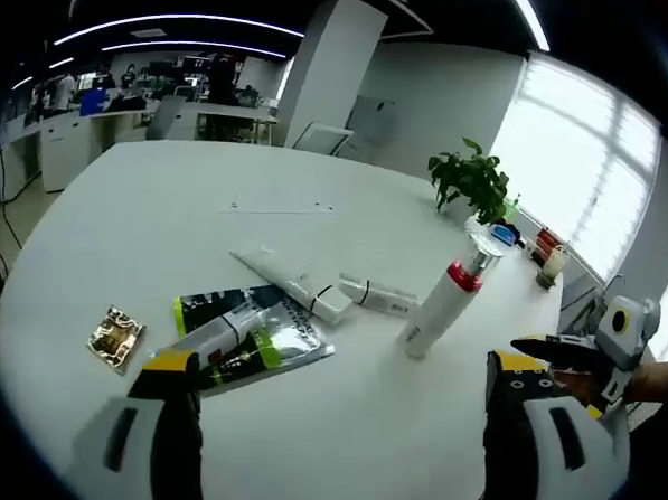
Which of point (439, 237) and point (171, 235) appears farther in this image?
point (439, 237)

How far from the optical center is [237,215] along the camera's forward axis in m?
0.421

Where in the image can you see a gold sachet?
(115,338)

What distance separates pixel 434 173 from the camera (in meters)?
0.933

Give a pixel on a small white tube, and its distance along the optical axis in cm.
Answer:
[376,295], 31.6 cm

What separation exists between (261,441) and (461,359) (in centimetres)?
28.7

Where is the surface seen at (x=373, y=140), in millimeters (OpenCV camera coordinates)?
(562, -1608, 3166)

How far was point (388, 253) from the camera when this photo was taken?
477 mm

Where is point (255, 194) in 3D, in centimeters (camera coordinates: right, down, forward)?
(-18.2, -12.9, 51.5)

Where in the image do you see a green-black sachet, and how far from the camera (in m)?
(265, 341), 0.229 m

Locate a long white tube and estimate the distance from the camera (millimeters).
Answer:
[287, 280], 294 millimeters

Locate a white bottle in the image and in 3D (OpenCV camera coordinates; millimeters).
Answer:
[438, 310], at (113, 66, 233)

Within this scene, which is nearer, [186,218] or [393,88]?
[186,218]

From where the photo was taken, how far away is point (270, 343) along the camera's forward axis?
0.229 metres

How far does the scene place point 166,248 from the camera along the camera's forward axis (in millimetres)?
287

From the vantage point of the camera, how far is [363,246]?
1.535ft

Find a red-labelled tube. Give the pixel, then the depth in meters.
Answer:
(213, 338), 0.184 meters

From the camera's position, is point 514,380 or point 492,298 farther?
point 492,298

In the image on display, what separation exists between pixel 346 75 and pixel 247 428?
3.135m

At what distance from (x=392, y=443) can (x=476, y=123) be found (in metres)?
2.791

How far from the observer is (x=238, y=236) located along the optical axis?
370mm

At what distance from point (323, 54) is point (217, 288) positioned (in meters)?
2.854

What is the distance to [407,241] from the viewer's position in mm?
562
